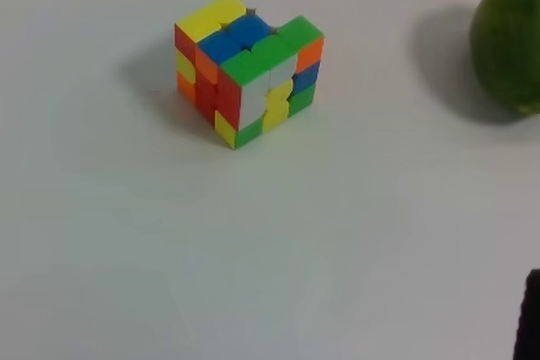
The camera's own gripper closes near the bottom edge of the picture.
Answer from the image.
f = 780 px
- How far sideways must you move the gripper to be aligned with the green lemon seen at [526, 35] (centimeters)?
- right by 14.2 cm
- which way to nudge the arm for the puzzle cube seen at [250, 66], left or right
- right
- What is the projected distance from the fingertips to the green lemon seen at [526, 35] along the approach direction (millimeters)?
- 209 mm
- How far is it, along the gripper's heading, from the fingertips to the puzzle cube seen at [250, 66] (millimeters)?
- 197 mm
